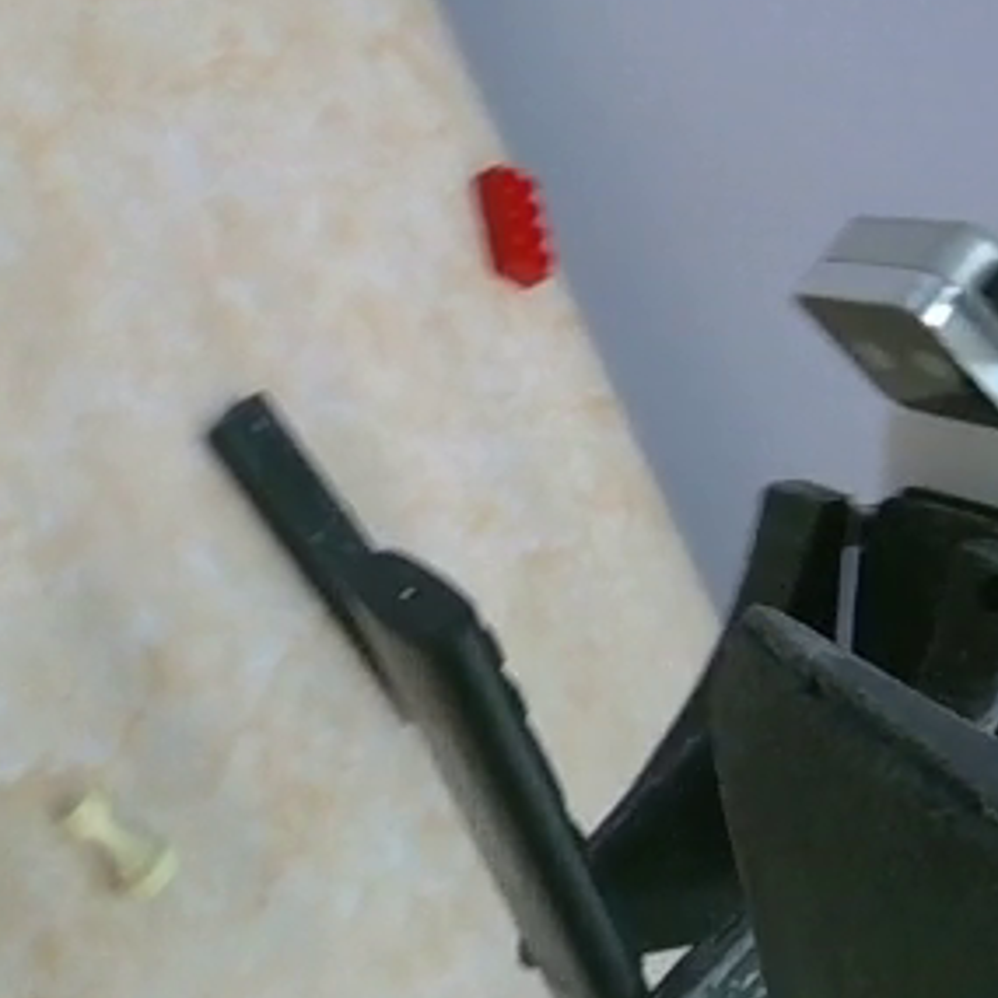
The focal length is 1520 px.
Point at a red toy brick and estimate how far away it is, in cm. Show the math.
Position in the image: (516, 222)
Edges: (502, 167), (527, 283)
Span in the image = sqrt((527 - 502)^2 + (283 - 167)^2) = 119 px
True span: about 6.8 cm
Depth = focal length * true span / span in the image = 1520 * 6.8 / 119 = 86.9 cm
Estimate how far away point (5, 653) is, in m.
0.499
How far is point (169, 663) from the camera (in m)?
0.550
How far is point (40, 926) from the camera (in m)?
0.469
